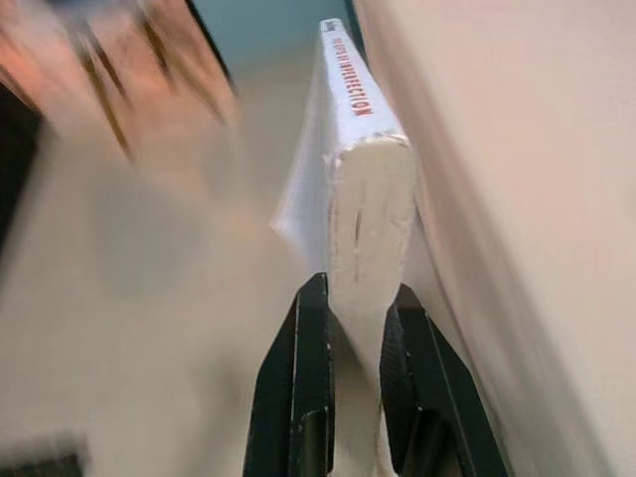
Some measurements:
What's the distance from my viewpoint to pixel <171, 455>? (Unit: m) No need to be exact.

~0.80m.

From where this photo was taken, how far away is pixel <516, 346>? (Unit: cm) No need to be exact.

~36cm.

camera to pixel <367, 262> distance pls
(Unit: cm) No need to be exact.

~7cm.

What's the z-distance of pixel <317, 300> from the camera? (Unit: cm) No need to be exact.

~8cm.

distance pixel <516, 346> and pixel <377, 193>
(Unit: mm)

~357mm.

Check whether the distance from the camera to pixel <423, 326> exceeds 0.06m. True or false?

True.

